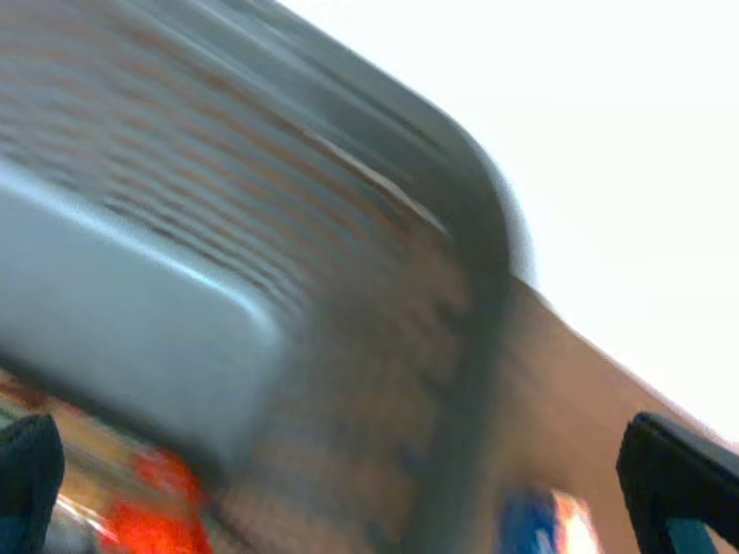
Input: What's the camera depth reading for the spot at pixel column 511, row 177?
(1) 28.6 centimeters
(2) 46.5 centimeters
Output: 2
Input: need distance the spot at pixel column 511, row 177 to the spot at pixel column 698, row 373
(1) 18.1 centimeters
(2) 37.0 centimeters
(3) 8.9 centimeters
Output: 2
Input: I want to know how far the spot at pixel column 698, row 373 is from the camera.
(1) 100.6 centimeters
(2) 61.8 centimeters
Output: 2
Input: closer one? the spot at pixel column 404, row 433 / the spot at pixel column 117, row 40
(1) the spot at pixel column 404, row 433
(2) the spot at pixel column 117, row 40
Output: 2
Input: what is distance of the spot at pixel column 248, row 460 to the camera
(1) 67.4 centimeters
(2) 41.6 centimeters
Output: 2
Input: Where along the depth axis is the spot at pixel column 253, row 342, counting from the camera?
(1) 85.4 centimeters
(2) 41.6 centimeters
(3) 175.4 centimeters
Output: 2
